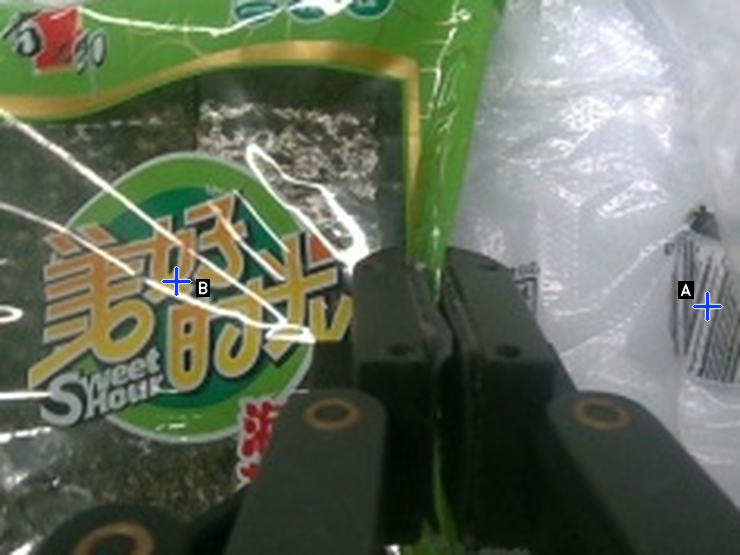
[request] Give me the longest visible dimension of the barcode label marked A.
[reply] 27 millimetres
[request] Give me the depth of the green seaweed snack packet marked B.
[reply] 107 millimetres
